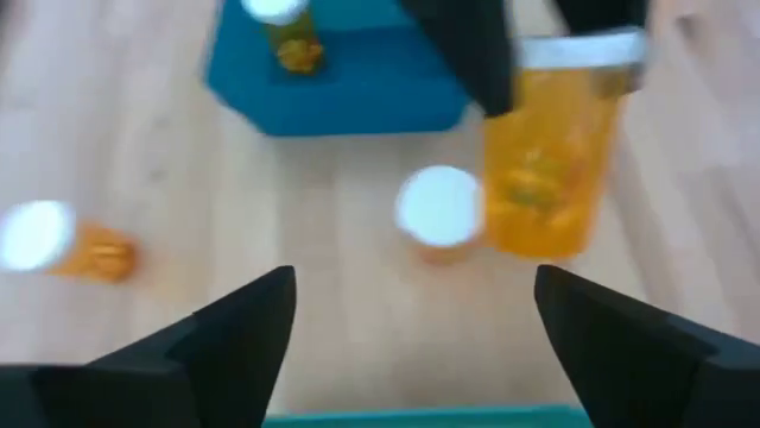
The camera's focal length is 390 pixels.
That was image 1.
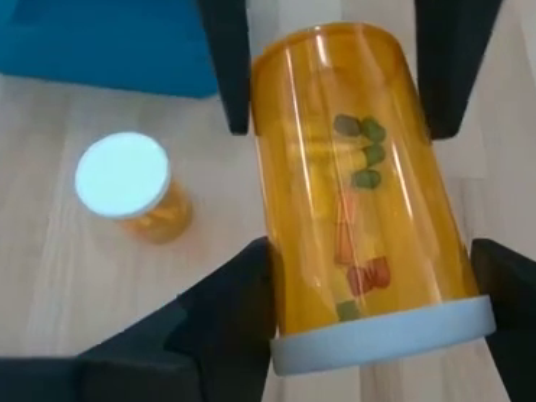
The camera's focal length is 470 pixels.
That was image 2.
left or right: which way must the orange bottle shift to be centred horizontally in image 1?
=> Left
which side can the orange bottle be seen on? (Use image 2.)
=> Right
